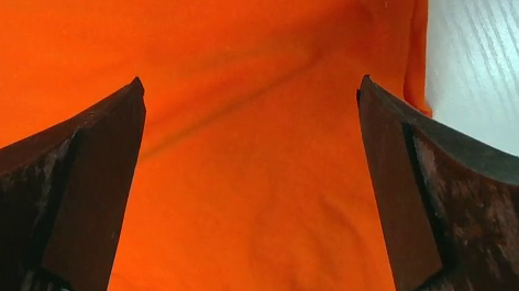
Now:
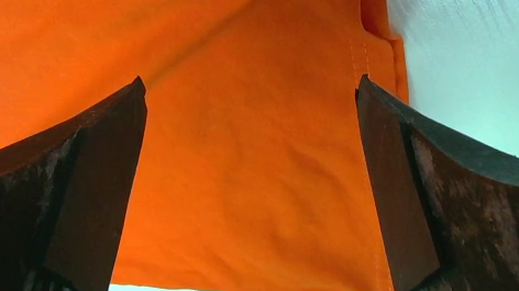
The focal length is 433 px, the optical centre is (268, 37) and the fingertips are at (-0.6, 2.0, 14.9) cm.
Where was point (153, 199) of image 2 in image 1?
[184, 232]
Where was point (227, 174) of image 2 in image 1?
[258, 216]
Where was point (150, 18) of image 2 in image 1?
[219, 66]
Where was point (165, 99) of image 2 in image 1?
[216, 139]
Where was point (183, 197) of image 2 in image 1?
[213, 233]
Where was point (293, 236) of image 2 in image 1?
[311, 285]
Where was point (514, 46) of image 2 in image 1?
out of view
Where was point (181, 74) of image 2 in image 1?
[235, 118]
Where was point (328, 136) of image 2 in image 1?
[356, 190]
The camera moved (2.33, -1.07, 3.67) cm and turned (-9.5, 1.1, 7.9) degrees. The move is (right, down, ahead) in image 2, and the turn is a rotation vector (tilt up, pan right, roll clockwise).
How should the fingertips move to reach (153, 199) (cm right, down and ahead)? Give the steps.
Same point in image 1: (184, 232)
Lens distortion: small
With the camera's turn undone = (184, 232) rotated by (9.5, -1.1, -7.9) degrees = (202, 161)
Disparity in x = 202 − 153 = 49 px
Pixels from centre = 202 − 268 = -66 px
Depth = (focal length × move right − pixels from centre × move ahead) / disparity = (433 × 2.33 − (-66) × 3.67) / 49 = (1008.89 − (-242.22)) / 49 = 1251.11 / 49 = 25.5 cm
Right of the camera = (x − centre x) × depth / focal length = (153 − 268) × 25.5 / 433 = -6.8 cm
Down from the camera = (y − centre y) × depth / focal length = (199 − 37) × 25.5 / 433 = 9.5 cm
Offset = (right, down, depth) − fingertips = (-6.8, 9.5, 25.5) − (-0.6, 2.0, 14.9) = (-6.2, 7.5, 10.6) cm
Between the fingers? no
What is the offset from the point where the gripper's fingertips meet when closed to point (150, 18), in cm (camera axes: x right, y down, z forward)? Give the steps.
Same point in image 1: (219, 66)
Lens distortion: small
With the camera's turn undone = (219, 66) rotated by (9.5, -1.1, -7.9) degrees = (210, 1)
Disparity in x = 210 − 150 = 60 px
Pixels from centre = 210 − 268 = -58 px
Depth = (focal length × move right − pixels from centre × move ahead) / disparity = (433 × 2.33 − (-58) × 3.67) / 60 = (1008.89 − (-212.86)) / 60 = 1221.75 / 60 = 20.4 cm
Right of the camera = (x − centre x) × depth / focal length = (150 − 268) × 20.4 / 433 = -5.6 cm
Down from the camera = (y − centre y) × depth / focal length = (18 − 37) × 20.4 / 433 = -0.9 cm
Offset = (right, down, depth) − fingertips = (-5.6, -0.9, 20.4) − (-0.6, 2.0, 14.9) = (-5.0, -2.9, 5.5) cm
Between the fingers? no
